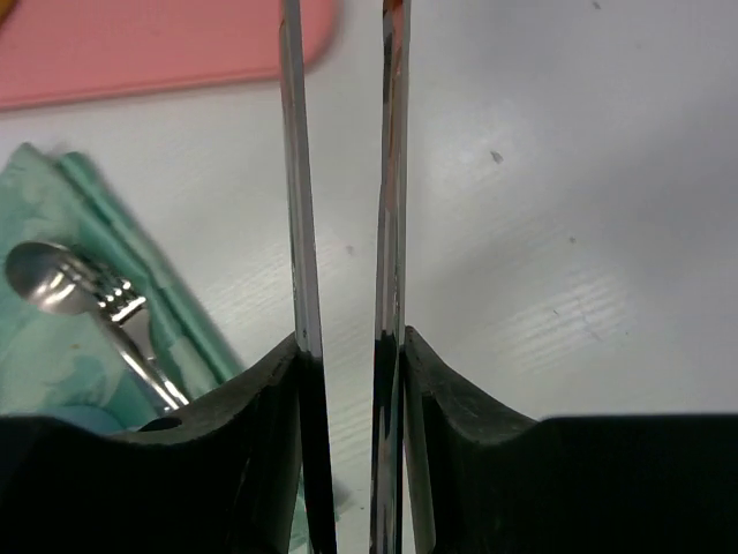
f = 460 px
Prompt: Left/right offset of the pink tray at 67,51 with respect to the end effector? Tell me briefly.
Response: About 171 mm to the left, I think.

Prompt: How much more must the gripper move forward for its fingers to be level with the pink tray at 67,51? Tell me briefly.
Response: Roughly 191 mm ahead of the tips.

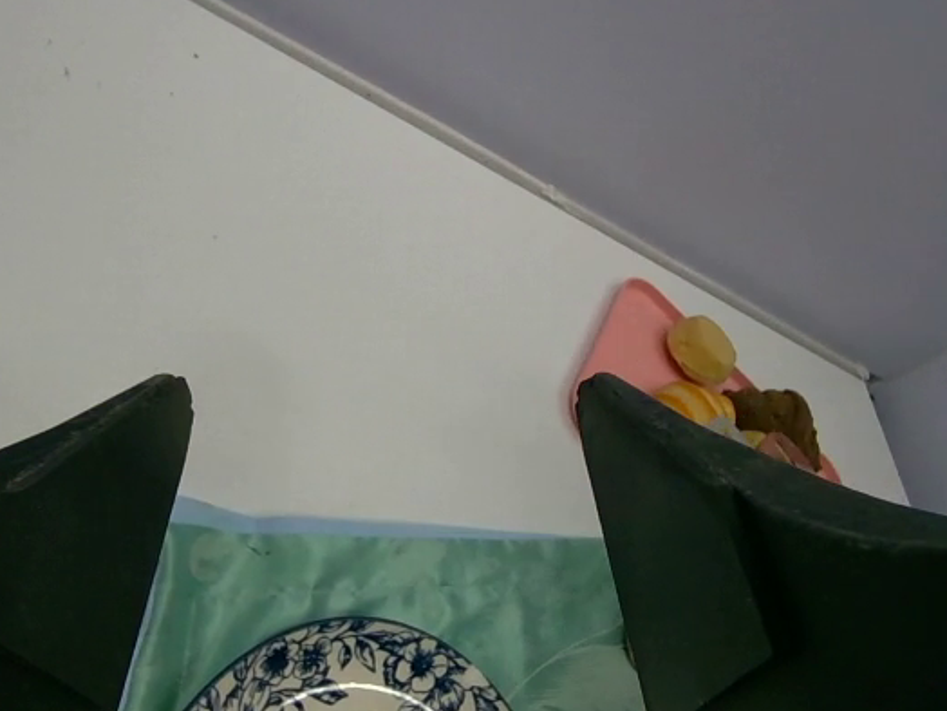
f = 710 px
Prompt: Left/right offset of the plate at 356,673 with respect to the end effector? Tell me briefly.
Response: About 21 mm to the left, I think.

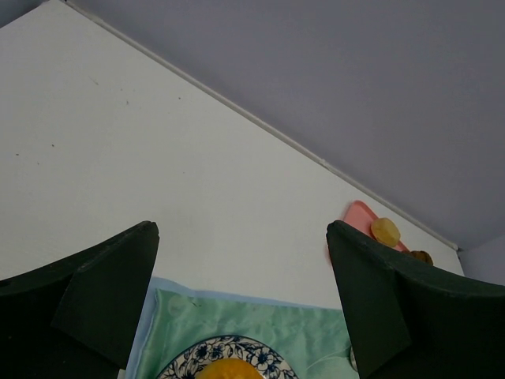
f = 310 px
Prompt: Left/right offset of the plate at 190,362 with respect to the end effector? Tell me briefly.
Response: About 60 mm to the left, I think.

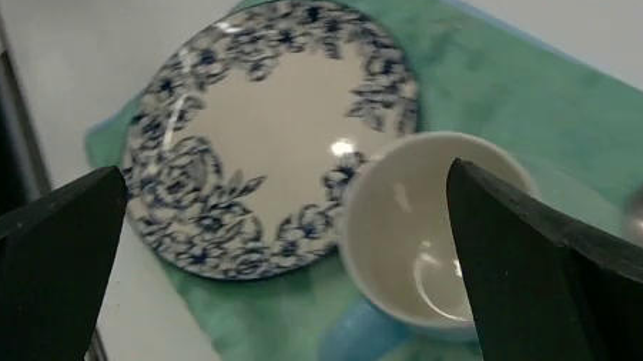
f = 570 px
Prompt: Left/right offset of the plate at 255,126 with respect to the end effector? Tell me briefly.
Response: About 29 mm to the left, I think.

